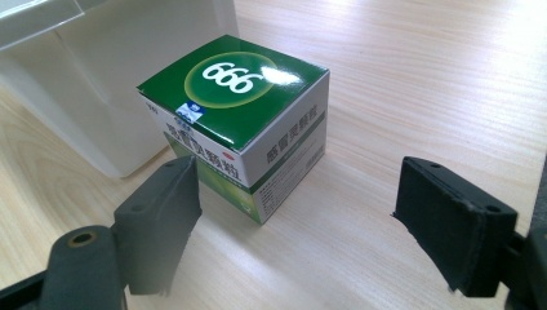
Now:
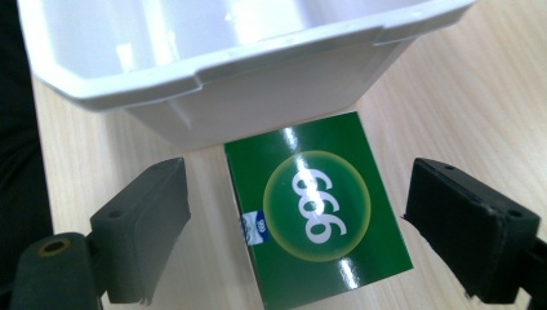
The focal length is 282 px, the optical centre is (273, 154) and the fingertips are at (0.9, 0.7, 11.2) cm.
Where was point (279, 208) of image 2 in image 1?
[202, 92]
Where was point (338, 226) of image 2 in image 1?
[256, 77]
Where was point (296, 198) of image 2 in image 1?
[211, 81]
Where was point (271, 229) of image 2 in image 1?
[204, 104]
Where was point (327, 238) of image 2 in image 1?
[251, 85]
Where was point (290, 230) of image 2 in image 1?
[220, 96]
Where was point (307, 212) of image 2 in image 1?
[226, 82]
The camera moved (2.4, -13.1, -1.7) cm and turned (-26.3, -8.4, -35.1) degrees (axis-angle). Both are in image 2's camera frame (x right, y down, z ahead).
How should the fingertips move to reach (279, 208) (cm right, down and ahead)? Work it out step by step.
Match in image 1: (202, 92)
Lens distortion: small
Without the rotation = (202, 92) rotated by (26.3, 8.4, 35.1) degrees = (336, -88)
Parallax in y = -88 - 208 = -296 px
Pixels from centre = -88 - 154 = -242 px
Depth = (focal length * move down - pixels from centre * move ahead) / parallax = (282 * (-13.1) - (-242) * (-1.7)) / (-296) = (-3694.2 - 411.4) / (-296) = -4105.6 / (-296) = 13.9 cm
Right of the camera = (x - centre x) * depth / focal length = (279 - 273) * 13.9 / 282 = 0.3 cm
Down from the camera = (y - centre y) * depth / focal length = (208 - 154) * 13.9 / 282 = 2.7 cm
Offset = (right, down, depth) - fingertips = (0.3, 2.7, 13.9) - (0.9, 0.7, 11.2) = (-0.6, 2.0, 2.7) cm
Would closing now pinch that exact spot? no
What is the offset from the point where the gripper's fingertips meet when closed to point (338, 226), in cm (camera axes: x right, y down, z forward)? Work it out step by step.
Match in image 1: (256, 77)
Lens distortion: small
Without the rotation = (256, 77) rotated by (26.3, 8.4, 35.1) degrees = (405, -68)
Parallax in y = -68 - 226 = -294 px
Pixels from centre = -68 - 154 = -222 px
Depth = (focal length * move down - pixels from centre * move ahead) / parallax = (282 * (-13.1) - (-222) * (-1.7)) / (-294) = (-3694.2 - 377.4) / (-294) = -4071.6 / (-294) = 13.8 cm
Right of the camera = (x - centre x) * depth / focal length = (338 - 273) * 13.8 / 282 = 3.2 cm
Down from the camera = (y - centre y) * depth / focal length = (226 - 154) * 13.8 / 282 = 3.5 cm
Offset = (right, down, depth) - fingertips = (3.2, 3.5, 13.8) - (0.9, 0.7, 11.2) = (2.3, 2.8, 2.6) cm
Would closing now pinch that exact spot? no
